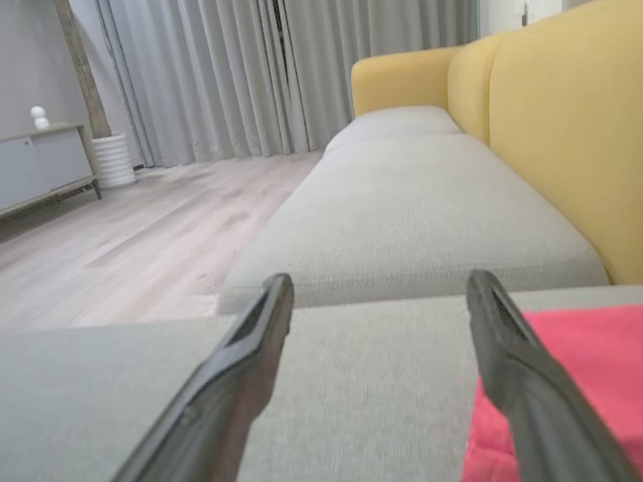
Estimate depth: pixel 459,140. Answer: ~1.32 m
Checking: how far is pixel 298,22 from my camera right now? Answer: ~3.44 m
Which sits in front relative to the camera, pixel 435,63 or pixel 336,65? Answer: pixel 435,63
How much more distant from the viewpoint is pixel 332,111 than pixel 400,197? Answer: ~2.86 m
